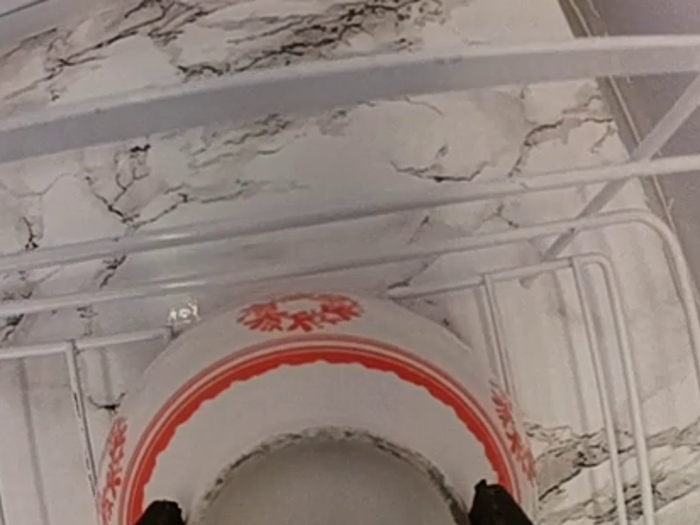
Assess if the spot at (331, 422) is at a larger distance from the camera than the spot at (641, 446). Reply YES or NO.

NO

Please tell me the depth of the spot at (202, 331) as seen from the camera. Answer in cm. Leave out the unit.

12.8

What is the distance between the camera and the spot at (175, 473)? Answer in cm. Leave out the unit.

10.0

